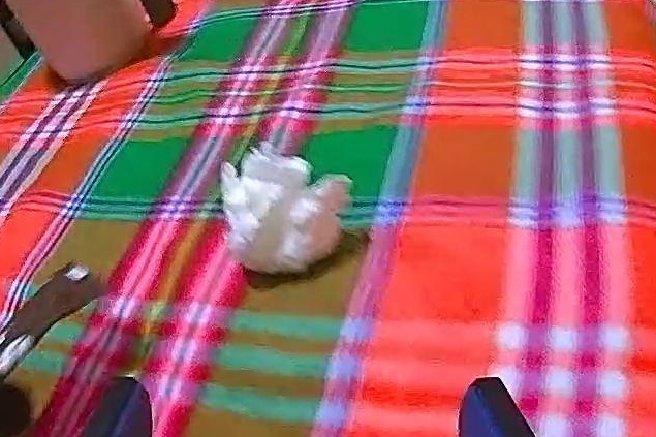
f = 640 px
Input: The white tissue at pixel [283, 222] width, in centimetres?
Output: A grasp on the white tissue at pixel [283, 222] requires a jaw opening of about 4.3 centimeters.
